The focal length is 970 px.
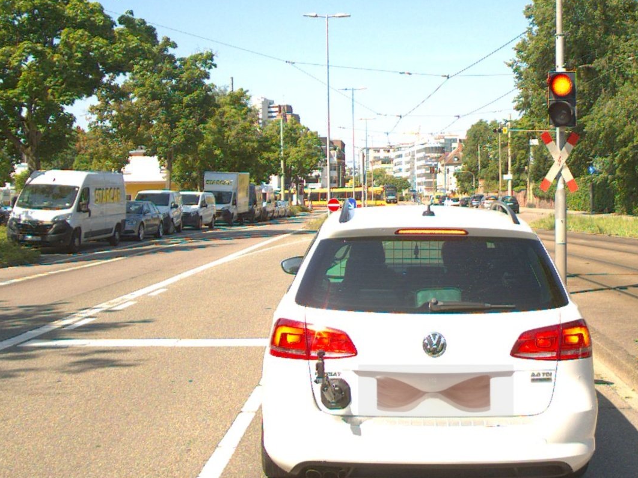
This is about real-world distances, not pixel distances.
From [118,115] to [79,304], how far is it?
33522 mm

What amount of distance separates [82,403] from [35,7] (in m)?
29.1

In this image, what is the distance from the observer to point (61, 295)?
630 inches

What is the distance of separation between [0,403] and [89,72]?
2950 centimetres

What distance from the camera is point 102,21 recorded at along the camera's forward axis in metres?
32.7

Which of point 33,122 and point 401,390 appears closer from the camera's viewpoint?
point 401,390

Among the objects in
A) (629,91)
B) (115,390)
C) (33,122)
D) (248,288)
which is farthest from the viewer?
(629,91)

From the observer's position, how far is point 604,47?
2241 inches

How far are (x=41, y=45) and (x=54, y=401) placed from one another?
83.4 feet

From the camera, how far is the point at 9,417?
273 inches

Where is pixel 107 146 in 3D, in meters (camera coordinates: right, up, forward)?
(-9.58, 4.07, 45.29)

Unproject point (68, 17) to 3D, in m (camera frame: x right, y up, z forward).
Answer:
(-8.37, 7.13, 33.23)

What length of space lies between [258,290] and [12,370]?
734 centimetres

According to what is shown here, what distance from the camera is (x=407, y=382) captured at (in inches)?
177

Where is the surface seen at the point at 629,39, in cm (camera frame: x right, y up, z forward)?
(1779, 1090, 5407)

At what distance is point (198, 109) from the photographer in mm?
56435

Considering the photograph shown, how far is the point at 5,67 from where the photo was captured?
3508cm

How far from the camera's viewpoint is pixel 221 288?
53.8ft

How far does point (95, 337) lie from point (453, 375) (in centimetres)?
728

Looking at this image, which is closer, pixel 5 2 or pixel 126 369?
pixel 126 369

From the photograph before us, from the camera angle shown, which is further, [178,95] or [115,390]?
[178,95]

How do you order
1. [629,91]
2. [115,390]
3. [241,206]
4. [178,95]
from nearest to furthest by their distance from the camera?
1. [115,390]
2. [629,91]
3. [178,95]
4. [241,206]

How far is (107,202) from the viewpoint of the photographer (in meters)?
33.8
